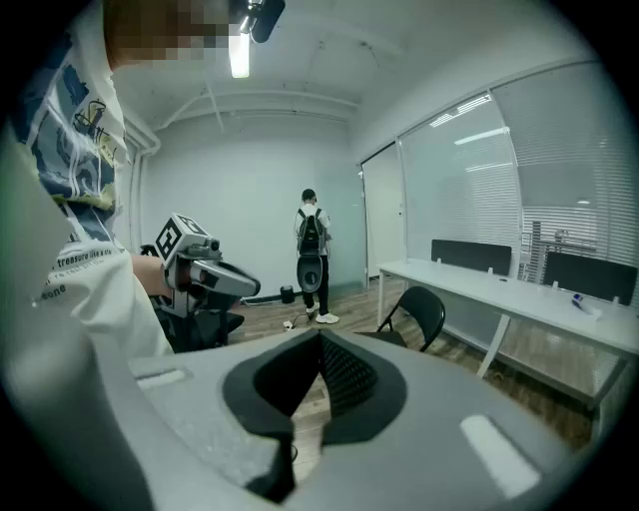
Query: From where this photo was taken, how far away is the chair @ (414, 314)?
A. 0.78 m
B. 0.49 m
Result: A
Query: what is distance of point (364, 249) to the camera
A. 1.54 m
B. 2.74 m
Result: B
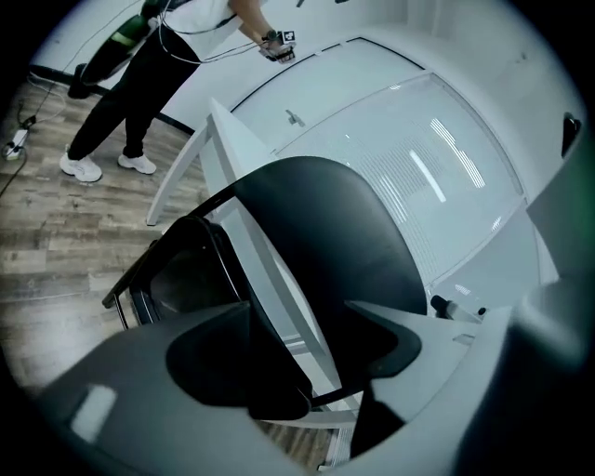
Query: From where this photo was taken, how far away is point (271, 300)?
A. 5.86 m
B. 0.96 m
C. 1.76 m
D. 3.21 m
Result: B
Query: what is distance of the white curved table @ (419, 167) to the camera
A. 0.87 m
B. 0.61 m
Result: B
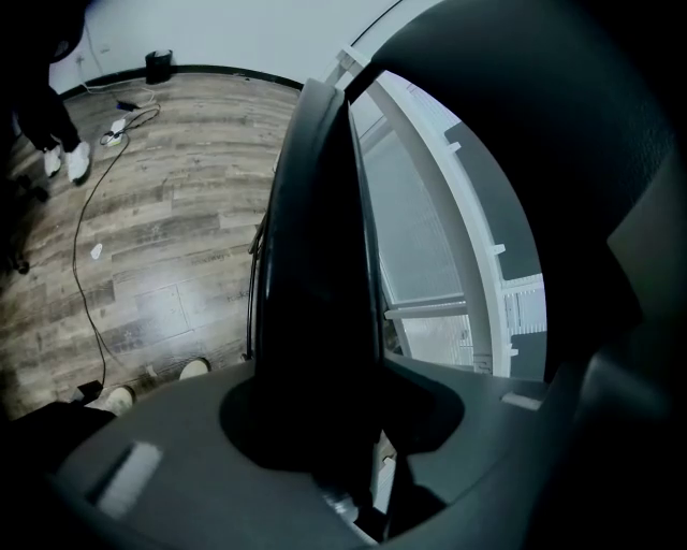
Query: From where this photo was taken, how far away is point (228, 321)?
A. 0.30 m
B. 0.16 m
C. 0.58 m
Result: C
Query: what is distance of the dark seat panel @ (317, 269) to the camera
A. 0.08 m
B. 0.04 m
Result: A
